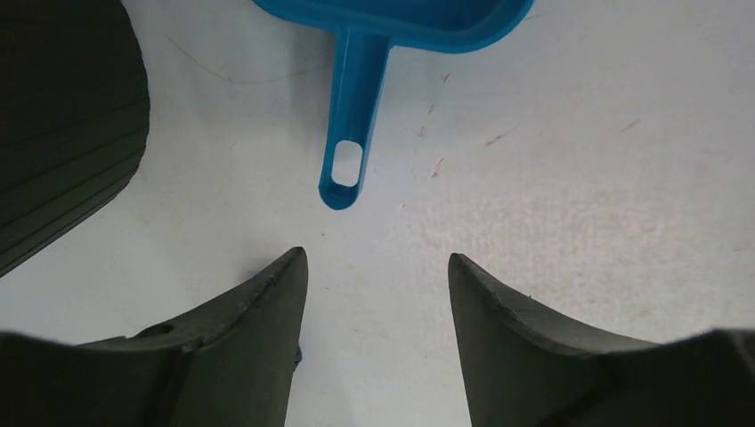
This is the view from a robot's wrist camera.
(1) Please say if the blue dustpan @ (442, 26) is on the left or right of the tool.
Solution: Right.
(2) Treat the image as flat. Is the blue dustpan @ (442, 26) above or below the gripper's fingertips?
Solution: Above.
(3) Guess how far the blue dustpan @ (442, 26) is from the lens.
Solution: About 15.9 centimeters.
